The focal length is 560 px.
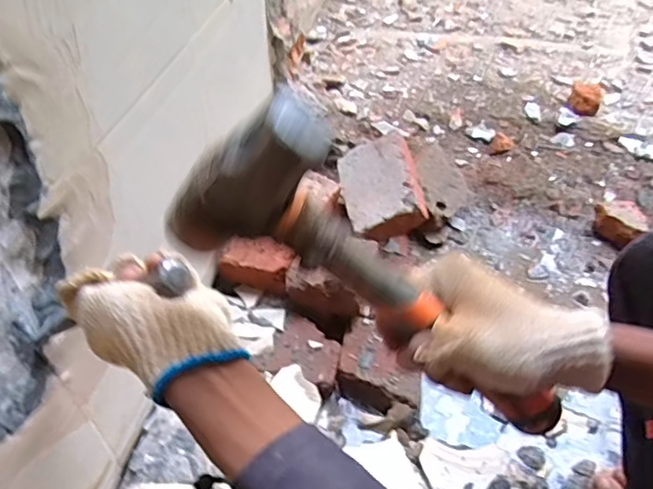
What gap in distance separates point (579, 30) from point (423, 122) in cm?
56.6

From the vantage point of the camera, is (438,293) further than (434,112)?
No

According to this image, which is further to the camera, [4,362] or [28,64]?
[4,362]

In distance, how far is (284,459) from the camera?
0.313 metres

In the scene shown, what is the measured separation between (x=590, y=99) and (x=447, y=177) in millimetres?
385

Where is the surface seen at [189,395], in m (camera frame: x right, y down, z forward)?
(-0.078, 0.087, 0.323)

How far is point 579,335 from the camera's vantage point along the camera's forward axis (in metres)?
0.326

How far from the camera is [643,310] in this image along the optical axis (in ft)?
1.448

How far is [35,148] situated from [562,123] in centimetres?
93.8

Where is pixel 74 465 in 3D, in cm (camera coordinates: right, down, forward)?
(-23.0, 20.2, 51.3)

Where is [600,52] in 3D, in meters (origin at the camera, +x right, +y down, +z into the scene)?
(0.614, -0.431, 1.256)

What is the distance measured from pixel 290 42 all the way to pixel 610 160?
59.9 cm

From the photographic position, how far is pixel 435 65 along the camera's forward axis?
47.77 inches

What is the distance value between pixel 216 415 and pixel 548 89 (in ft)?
3.496

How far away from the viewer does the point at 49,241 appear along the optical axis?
0.445 metres

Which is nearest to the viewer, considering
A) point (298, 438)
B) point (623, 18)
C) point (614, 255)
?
point (298, 438)

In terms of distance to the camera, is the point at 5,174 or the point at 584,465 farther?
the point at 584,465

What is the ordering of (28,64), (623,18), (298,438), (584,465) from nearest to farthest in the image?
1. (298,438)
2. (28,64)
3. (584,465)
4. (623,18)

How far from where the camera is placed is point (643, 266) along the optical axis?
42.7 cm

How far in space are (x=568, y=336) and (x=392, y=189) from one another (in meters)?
0.496

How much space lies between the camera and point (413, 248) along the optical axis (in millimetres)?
883

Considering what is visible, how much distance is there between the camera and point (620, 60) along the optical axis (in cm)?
122.2

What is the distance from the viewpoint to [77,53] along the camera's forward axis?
420mm
